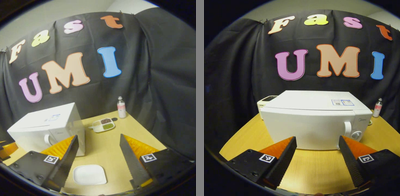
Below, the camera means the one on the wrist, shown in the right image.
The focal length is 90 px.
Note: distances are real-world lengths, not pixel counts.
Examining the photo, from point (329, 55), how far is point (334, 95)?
0.400 meters

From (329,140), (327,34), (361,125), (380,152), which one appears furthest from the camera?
(327,34)

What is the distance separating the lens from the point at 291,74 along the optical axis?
0.725 meters

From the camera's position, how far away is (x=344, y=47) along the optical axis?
51.3cm

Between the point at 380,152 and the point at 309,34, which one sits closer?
the point at 380,152

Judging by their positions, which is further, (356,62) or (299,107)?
(356,62)

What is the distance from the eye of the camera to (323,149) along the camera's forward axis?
32.9 cm

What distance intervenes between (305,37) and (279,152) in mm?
811

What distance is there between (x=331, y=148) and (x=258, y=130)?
458 millimetres

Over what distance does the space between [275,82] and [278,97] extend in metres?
0.443

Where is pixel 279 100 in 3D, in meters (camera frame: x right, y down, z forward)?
(-0.097, 0.012, 0.364)

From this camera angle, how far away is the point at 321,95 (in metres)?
0.405

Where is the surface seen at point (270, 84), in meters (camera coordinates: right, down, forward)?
(-0.314, -0.144, 0.805)

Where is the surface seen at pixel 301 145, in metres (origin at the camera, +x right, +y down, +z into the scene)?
(-0.013, 0.231, 0.330)

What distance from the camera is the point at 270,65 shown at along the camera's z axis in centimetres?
74.7

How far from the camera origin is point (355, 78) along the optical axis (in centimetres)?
59.3

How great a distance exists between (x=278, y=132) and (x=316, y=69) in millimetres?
563

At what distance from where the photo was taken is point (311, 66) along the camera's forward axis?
2.113ft

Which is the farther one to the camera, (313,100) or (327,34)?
(327,34)

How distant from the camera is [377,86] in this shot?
1.807ft

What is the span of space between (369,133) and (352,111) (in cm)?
33.3

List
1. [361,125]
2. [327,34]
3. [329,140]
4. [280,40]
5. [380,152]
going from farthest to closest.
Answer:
[280,40], [327,34], [329,140], [361,125], [380,152]

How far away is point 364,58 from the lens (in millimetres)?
502
